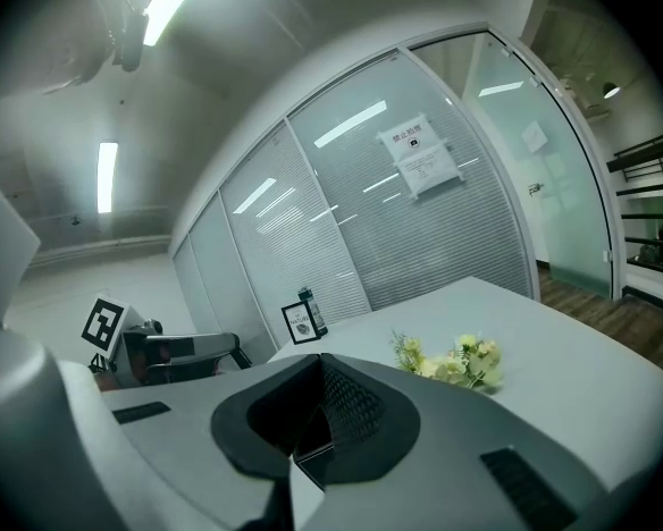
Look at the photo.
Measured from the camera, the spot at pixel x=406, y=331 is 0.540m away.
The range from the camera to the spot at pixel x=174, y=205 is 2.288m.
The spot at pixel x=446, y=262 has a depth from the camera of 0.939m.
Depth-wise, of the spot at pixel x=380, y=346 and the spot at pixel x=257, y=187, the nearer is the spot at pixel x=380, y=346.
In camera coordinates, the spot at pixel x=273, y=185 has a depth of 1.370m.
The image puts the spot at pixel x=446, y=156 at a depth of 0.823m.
